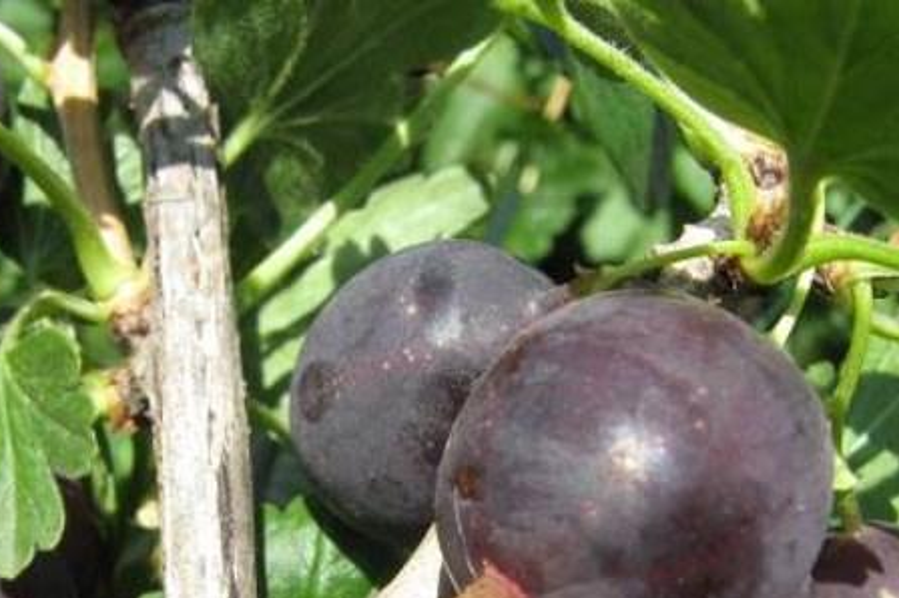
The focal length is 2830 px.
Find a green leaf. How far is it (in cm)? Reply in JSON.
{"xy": [23, 446], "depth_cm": 15.3}
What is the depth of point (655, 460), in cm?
12.0
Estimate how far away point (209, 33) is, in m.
0.16
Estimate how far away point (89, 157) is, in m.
0.17
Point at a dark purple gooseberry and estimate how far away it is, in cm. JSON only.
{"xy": [637, 488], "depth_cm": 12.0}
